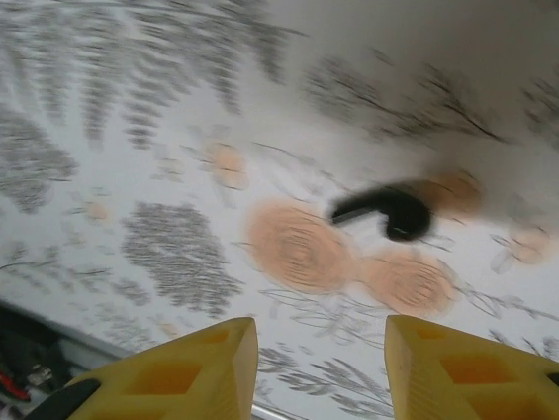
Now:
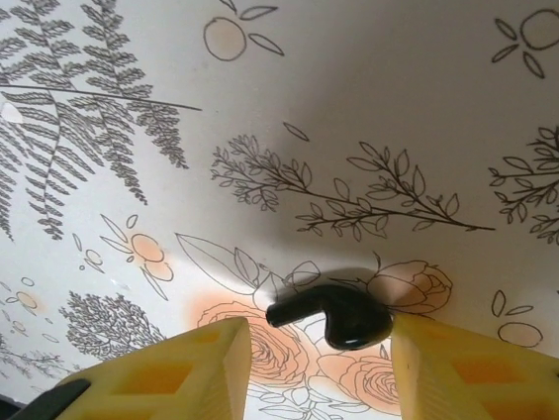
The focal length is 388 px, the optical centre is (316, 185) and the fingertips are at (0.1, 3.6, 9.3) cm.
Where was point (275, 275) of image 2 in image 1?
[338, 183]
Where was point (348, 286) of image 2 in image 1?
[400, 193]
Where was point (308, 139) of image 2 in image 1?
[391, 63]
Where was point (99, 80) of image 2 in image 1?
[225, 6]
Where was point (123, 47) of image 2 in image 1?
out of view
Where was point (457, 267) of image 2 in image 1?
[487, 175]
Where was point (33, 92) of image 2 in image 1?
[160, 13]
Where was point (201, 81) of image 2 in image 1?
[313, 12]
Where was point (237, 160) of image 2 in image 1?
[327, 79]
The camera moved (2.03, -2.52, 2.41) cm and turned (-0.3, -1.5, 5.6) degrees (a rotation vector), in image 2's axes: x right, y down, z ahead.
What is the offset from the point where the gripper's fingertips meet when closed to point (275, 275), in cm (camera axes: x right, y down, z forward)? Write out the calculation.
In image 1: (338, 183)
Lens distortion: small
Without the rotation = (338, 183) rotated by (0.3, 1.5, -5.6) degrees = (348, 178)
Shift in y = 178 - 275 = -97 px
Pixels from centre = 178 - 185 = -7 px
Depth = (focal length * move down - pixels from centre * move ahead) / shift = (388 * (-2.52) - (-7) * 2.41) / (-97) = (-977.76 - (-16.87)) / (-97) = -960.89 / (-97) = 9.9 cm
Right of the camera = (x - centre x) * depth / focal length = (275 - 316) * 9.9 / 388 = -1.0 cm
Down from the camera = (y - centre y) * depth / focal length = (275 - 185) * 9.9 / 388 = 2.3 cm
Offset = (right, down, depth) - fingertips = (-1.0, 2.3, 9.9) - (0.1, 3.6, 9.3) = (-1.1, -1.3, 0.6) cm
Between the fingers? maybe
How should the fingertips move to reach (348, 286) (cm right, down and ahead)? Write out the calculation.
In image 1: (400, 193)
Lens distortion: small
Without the rotation = (400, 193) rotated by (0.3, 1.5, -5.6) degrees = (411, 182)
Shift in y = 182 - 286 = -104 px
Pixels from centre = 182 - 185 = -3 px
Depth = (focal length * move down - pixels from centre * move ahead) / shift = (388 * (-2.52) - (-3) * 2.41) / (-104) = (-977.76 - (-7.23)) / (-104) = -970.53 / (-104) = 9.3 cm
Right of the camera = (x - centre x) * depth / focal length = (348 - 316) * 9.3 / 388 = 0.8 cm
Down from the camera = (y - centre y) * depth / focal length = (286 - 185) * 9.3 / 388 = 2.4 cm
Offset = (right, down, depth) - fingertips = (0.8, 2.4, 9.3) - (0.1, 3.6, 9.3) = (0.7, -1.2, 0.0) cm
Between the fingers? maybe
